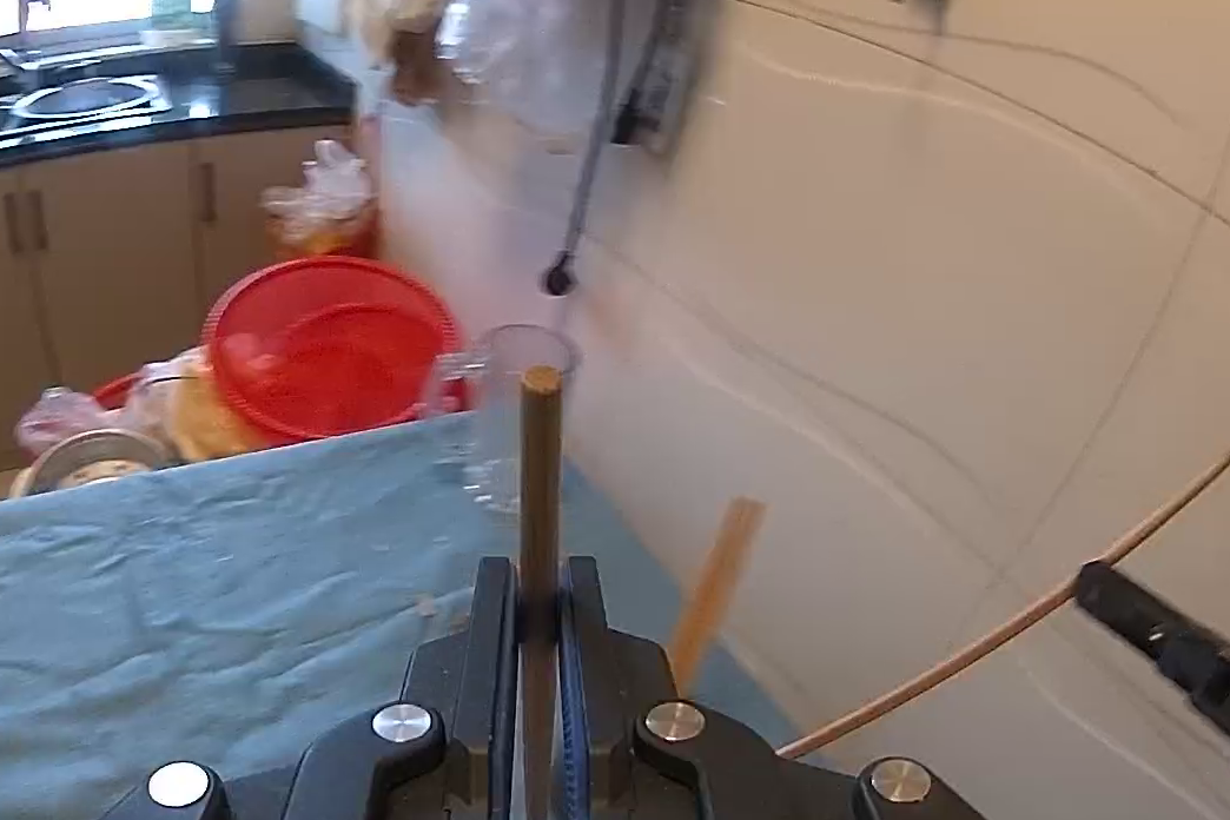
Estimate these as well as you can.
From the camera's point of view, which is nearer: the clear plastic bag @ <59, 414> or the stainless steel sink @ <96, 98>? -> clear plastic bag
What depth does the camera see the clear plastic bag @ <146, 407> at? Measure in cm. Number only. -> 88.2
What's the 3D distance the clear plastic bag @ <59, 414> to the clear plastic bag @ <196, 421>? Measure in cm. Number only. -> 21.4
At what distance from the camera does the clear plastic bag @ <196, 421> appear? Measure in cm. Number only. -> 85.7
